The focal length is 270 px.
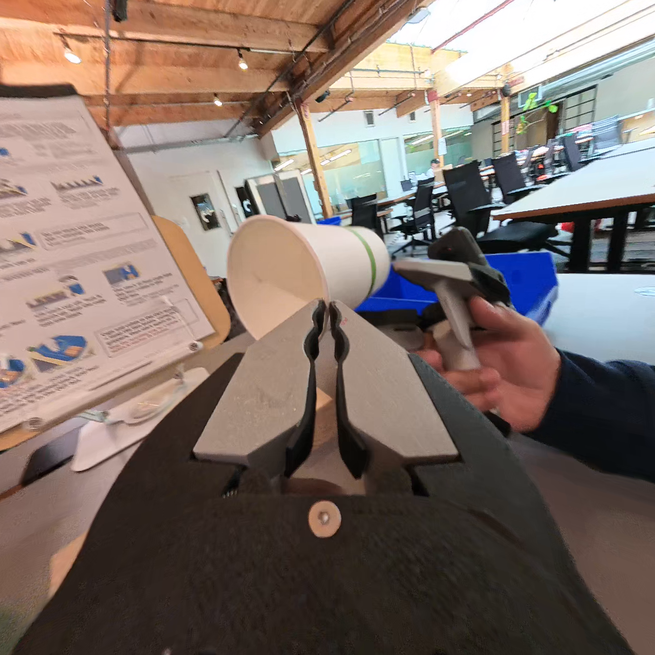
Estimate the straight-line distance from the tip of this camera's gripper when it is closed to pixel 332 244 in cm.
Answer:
3.4

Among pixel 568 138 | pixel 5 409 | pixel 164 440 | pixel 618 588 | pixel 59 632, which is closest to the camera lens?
pixel 59 632

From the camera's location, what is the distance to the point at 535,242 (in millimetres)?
1898

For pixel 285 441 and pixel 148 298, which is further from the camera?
pixel 148 298

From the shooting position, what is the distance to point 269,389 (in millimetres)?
81

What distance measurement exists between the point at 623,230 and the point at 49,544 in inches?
112.25

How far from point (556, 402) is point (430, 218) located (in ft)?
14.075

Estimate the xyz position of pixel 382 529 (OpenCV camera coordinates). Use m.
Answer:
(0.010, 0.036, 0.048)

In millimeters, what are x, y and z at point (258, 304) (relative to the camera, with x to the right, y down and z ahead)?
(-47, -16, 184)

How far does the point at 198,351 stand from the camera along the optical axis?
0.427m

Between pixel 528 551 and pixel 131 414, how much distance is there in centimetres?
59.1

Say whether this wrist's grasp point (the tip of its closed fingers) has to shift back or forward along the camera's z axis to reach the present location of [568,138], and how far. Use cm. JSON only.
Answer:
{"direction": "forward", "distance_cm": 306.9}

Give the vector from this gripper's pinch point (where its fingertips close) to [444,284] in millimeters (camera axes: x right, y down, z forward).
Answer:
(76, -14, 25)

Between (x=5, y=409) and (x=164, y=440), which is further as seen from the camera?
(x=5, y=409)

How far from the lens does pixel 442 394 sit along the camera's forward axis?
0.263ft

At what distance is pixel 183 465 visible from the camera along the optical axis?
0.062m

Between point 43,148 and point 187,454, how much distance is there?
58.4 centimetres

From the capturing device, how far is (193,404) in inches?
3.02

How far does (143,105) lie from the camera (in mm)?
4865

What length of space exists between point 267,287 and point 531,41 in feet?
24.043

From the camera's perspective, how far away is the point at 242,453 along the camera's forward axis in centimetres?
6.4

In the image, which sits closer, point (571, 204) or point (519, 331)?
point (519, 331)

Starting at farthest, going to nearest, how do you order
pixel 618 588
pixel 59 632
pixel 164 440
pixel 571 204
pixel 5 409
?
pixel 571 204 → pixel 5 409 → pixel 618 588 → pixel 164 440 → pixel 59 632

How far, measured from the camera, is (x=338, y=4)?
12.724ft

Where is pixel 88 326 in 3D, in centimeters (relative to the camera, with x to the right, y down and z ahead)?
(-32.8, -0.2, 37.7)

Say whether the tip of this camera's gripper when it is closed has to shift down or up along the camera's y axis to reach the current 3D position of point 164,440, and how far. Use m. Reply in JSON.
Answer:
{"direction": "down", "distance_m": 0.042}

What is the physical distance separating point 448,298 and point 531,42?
7290mm
